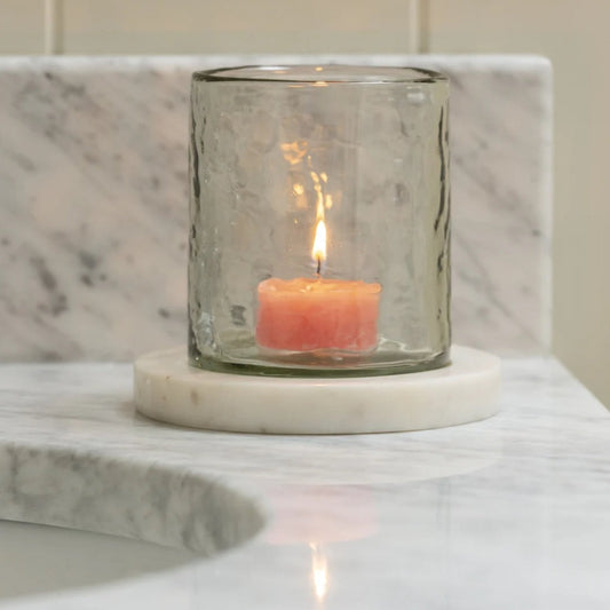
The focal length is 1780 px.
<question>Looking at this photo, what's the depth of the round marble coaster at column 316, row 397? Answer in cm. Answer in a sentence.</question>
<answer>The distance between the lens and the round marble coaster at column 316, row 397 is 56.4 centimeters.</answer>
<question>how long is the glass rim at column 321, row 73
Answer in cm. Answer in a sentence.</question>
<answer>Physically, the glass rim at column 321, row 73 is about 9.0 centimeters in length.</answer>
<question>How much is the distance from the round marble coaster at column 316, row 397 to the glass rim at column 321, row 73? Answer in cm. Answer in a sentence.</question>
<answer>The distance of the round marble coaster at column 316, row 397 from the glass rim at column 321, row 73 is about 13.9 centimeters.</answer>
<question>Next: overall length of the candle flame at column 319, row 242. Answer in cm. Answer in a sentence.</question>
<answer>The overall length of the candle flame at column 319, row 242 works out to 1.5 centimeters.</answer>
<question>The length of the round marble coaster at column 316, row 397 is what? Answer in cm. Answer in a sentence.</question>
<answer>The physical length of the round marble coaster at column 316, row 397 comes to roughly 11.6 centimeters.</answer>
